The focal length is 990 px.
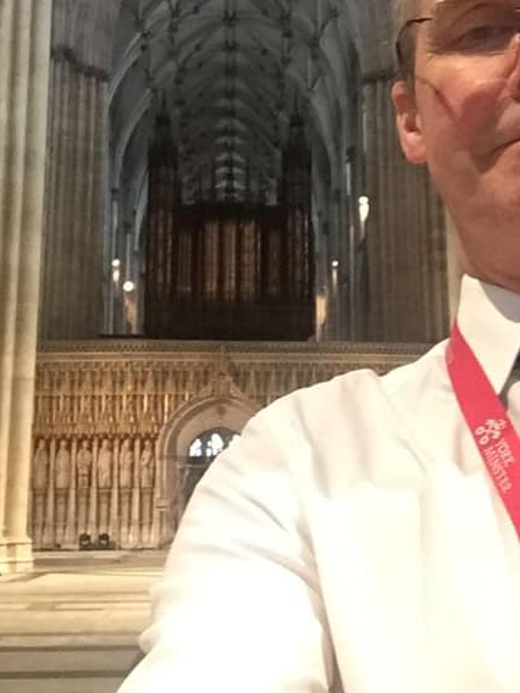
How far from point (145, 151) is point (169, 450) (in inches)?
879

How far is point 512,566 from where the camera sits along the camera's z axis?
0.94 meters

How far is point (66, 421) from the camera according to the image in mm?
18309

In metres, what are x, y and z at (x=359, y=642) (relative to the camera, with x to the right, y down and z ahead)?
(0.09, 0.26, 0.91)

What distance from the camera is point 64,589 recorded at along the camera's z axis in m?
10.8

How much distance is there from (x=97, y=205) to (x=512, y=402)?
2282cm

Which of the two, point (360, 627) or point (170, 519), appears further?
point (170, 519)

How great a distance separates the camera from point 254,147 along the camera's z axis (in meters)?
42.3

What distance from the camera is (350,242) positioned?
29.9 metres

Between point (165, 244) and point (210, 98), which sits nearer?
point (165, 244)

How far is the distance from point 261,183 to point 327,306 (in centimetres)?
862

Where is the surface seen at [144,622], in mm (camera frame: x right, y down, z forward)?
(-814, 1945, 7278)

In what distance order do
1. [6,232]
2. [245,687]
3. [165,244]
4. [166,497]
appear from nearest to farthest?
[245,687] < [6,232] < [166,497] < [165,244]

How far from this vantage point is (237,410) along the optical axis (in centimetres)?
1861

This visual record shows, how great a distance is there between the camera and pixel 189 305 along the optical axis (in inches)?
1024

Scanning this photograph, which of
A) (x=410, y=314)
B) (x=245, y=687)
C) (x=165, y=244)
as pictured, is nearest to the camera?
(x=245, y=687)

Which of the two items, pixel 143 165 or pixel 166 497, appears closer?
pixel 166 497

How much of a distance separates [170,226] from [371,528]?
1046 inches

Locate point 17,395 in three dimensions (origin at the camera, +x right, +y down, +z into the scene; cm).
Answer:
(-336, 67, 1401)

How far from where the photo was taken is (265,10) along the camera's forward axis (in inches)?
1275

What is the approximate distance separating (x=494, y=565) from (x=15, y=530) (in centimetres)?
1359

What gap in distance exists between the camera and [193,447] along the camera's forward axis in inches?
756

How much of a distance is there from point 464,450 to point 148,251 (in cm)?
2608
